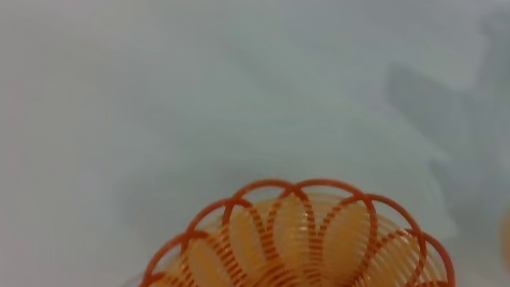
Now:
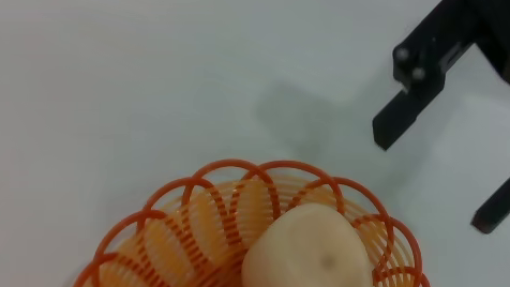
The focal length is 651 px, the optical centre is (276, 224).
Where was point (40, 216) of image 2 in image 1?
[87, 234]
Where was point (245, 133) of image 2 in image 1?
[279, 147]
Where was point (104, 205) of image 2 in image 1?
[146, 221]
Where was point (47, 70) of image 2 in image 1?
[89, 89]
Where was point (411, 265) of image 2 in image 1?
[444, 279]
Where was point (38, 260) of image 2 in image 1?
[86, 276]
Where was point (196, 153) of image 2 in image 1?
[232, 169]
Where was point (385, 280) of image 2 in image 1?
out of view
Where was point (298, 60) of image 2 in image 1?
[328, 73]
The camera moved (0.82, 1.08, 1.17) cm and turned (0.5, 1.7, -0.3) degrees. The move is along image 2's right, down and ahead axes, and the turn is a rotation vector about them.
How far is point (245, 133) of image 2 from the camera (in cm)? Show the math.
Same point in image 1: (279, 147)
Lens distortion: small
Without the rotation = (279, 147) rotated by (-0.5, -1.7, 0.3) degrees = (260, 153)
Disparity in y = 153 − 133 = 20 px
Pixels from centre = 153 − 224 = -71 px
Depth = (focal length × move down − pixels from centre × move ahead) / disparity = (651 × 1.08 − (-71) × 1.17) / 20 = (703.08 − (-83.07)) / 20 = 786.15 / 20 = 39.3 cm
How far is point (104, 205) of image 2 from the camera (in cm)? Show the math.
Same point in image 1: (146, 221)
Lens distortion: small
Without the rotation = (146, 221) rotated by (-0.5, -1.7, 0.3) degrees = (126, 226)
Disparity in x = 126 − 104 = 22 px
Pixels from centre = 126 − 276 = -150 px
Depth = (focal length × move right − pixels from centre × move ahead) / disparity = (651 × 0.82 − (-150) × 1.17) / 22 = (533.82 − (-175.5)) / 22 = 709.32 / 22 = 32.2 cm
